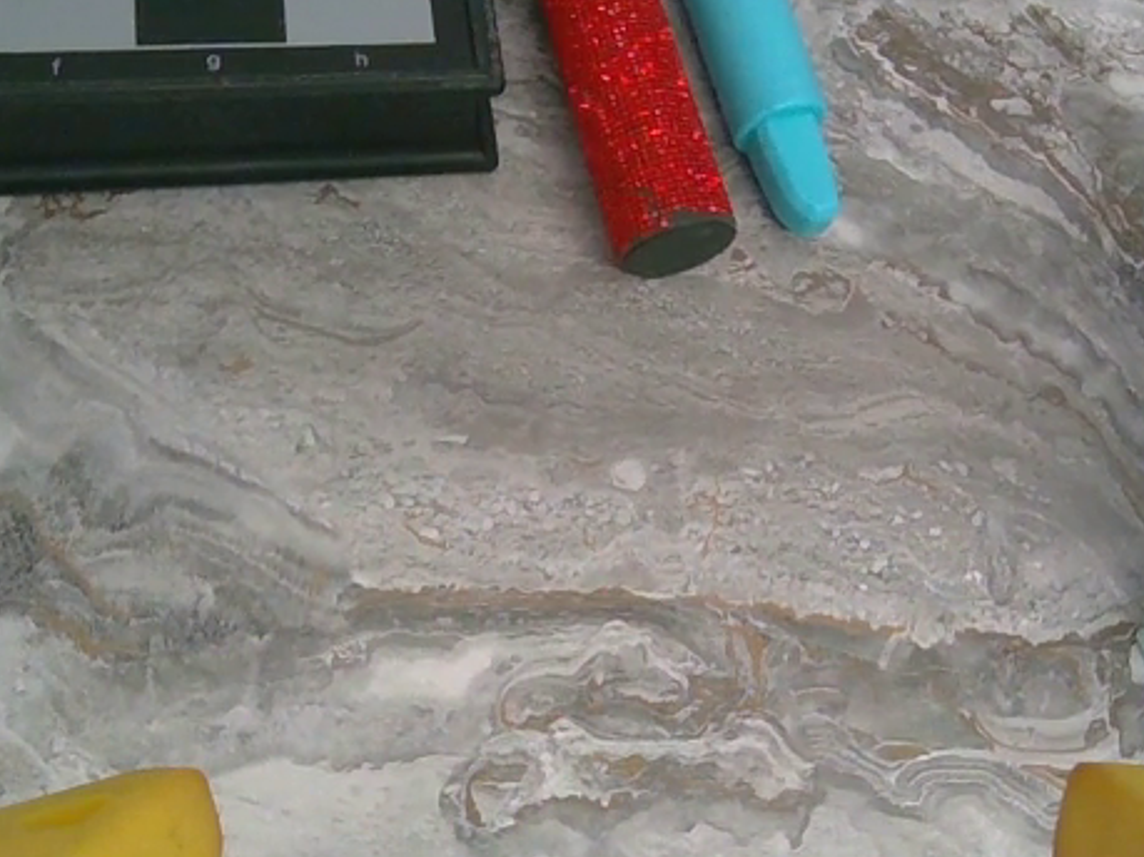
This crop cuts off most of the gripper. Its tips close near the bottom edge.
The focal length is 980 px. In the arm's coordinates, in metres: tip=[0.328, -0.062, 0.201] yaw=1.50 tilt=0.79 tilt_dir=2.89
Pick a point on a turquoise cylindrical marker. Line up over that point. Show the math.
Turquoise cylindrical marker: at (738, 33)
Going straight down, the gripper lands at: (515, 803)
Offset right in the picture ≈ 0.063 m
Offset up in the picture ≈ 0.237 m
Picture right, in the arm's axes = (cos(yaw), sin(yaw)) = (cos(1.50), sin(1.50)) = (0.071, 0.997)
Picture up, in the arm's axes = (-sin(yaw), cos(yaw)) = (-0.997, 0.071)
Move = offset right × picture right + offset up × picture up = 0.063 × (0.071, 0.997) + 0.237 × (-0.997, 0.071) = (-0.232, 0.080) m
Goal = tip + move = (0.328, -0.062) + (-0.232, 0.080) = (0.096, 0.018) m
Distance to move = √((-0.232)² + 0.080²) = 0.245 m
Lined up before moving (within 0.02 m)? 0.245 ≥ 0.02, so no
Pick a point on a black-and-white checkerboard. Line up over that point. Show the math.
Black-and-white checkerboard: at (138, 8)
Going straight down, the gripper lands at: (515, 803)
Offset right in the picture ≈ -0.114 m
Offset up in the picture ≈ 0.207 m
Picture right, in the arm's axes = (cos(yaw), sin(yaw)) = (cos(1.50), sin(1.50)) = (0.071, 0.997)
Picture up, in the arm's axes = (-sin(yaw), cos(yaw)) = (-0.997, 0.071)
Move = offset right × picture right + offset up × picture up = -0.114 × (0.071, 0.997) + 0.207 × (-0.997, 0.071) = (-0.214, -0.099) m
Goal = tip + move = (0.328, -0.062) + (-0.214, -0.099) = (0.114, -0.161) m
Distance to move = √((-0.214)² + (-0.099)²) = 0.236 m
Lined up before moving (within 0.02 m)? 0.236 ≥ 0.02, so no
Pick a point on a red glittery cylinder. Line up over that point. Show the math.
Red glittery cylinder: at (614, 61)
Going straight down, the gripper lands at: (515, 803)
Offset right in the picture ≈ 0.021 m
Offset up in the picture ≈ 0.214 m
Picture right, in the arm's axes = (cos(yaw), sin(yaw)) = (cos(1.50), sin(1.50)) = (0.071, 0.997)
Picture up, in the arm's axes = (-sin(yaw), cos(yaw)) = (-0.997, 0.071)
Move = offset right × picture right + offset up × picture up = 0.021 × (0.071, 0.997) + 0.214 × (-0.997, 0.071) = (-0.212, 0.036) m
Goal = tip + move = (0.328, -0.062) + (-0.212, 0.036) = (0.116, -0.026) m
Distance to move = √((-0.212)² + 0.036²) = 0.215 m
Lined up before moving (within 0.02 m)? 0.215 ≥ 0.02, so no
